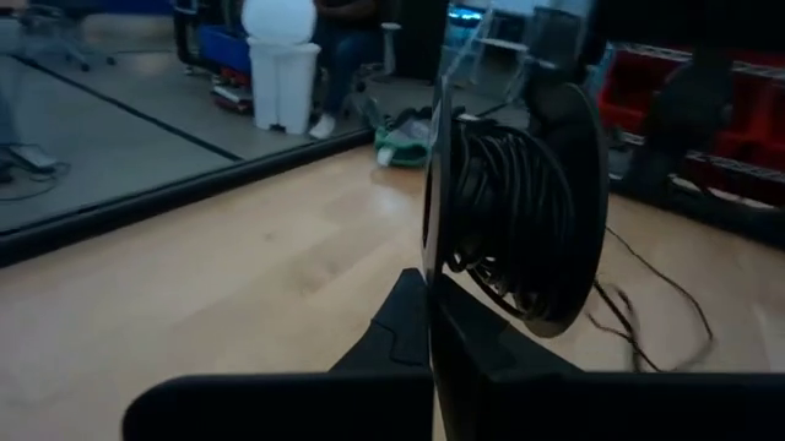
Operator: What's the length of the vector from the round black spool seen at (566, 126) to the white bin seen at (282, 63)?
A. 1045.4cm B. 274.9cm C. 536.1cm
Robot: B
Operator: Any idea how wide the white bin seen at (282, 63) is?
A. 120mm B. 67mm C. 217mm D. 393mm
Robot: D
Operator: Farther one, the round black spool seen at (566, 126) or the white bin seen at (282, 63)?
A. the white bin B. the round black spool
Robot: A
